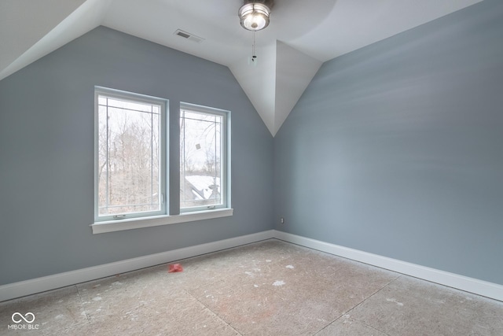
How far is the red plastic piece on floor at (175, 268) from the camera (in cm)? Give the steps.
Edges: (168, 269), (182, 267)
Physical size: about 17.4 cm
Apparent size = sqrt((182 - 168)^2 + (269 - 267)^2) = 14 px
Focal length: about 250 px
Distance = focal length * physical size / apparent size = 250 * 17.4 / 14 = 310.7 cm
